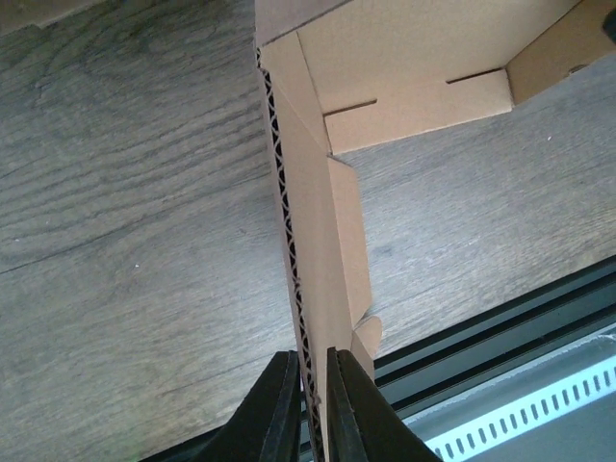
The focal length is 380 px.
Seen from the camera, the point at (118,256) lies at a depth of 279 millimeters.
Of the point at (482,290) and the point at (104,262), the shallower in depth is the point at (104,262).
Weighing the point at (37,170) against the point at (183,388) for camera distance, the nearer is the point at (37,170).
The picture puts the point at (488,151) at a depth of 300 millimeters.
